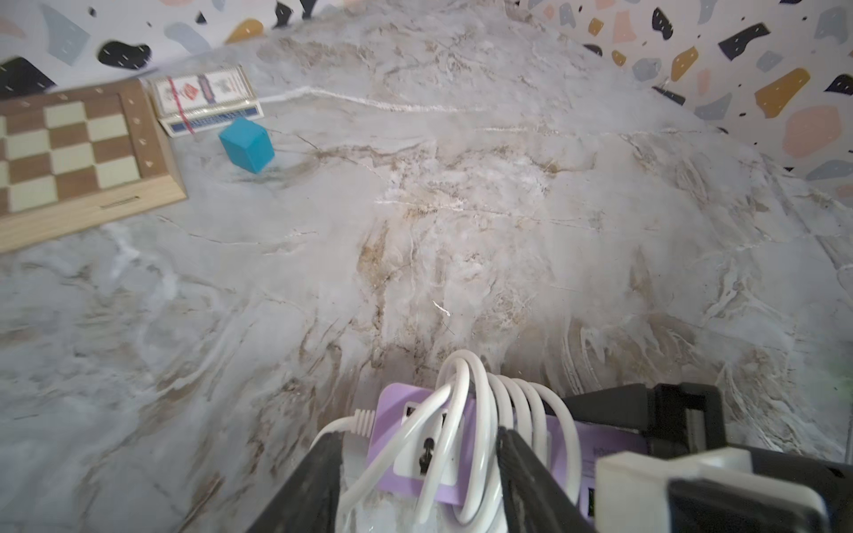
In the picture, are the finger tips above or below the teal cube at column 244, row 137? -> Below
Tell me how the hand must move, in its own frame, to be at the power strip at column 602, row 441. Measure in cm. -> Right 9.5 centimetres, down 5.4 centimetres, forward 4.1 centimetres
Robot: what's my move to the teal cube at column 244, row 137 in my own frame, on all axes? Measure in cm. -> Left 15.6 centimetres, up 7.2 centimetres, forward 22.7 centimetres
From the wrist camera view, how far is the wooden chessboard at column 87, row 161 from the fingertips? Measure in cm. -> About 32.0 centimetres
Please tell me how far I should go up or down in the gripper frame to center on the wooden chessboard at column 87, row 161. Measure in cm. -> Up 5.9 centimetres
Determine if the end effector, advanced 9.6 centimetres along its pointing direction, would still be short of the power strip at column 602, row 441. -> No
